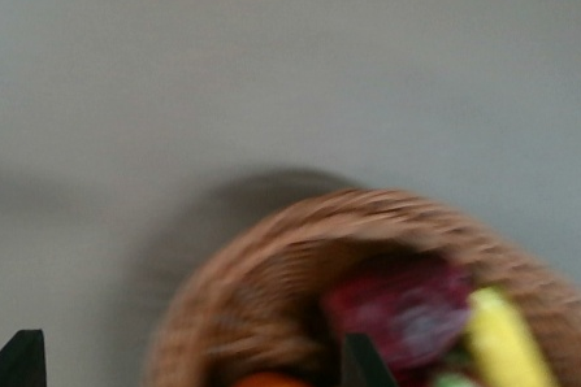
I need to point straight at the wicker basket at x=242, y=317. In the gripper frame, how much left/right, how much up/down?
right by 0.8in, then down by 1.7in
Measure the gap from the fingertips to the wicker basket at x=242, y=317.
6.2in
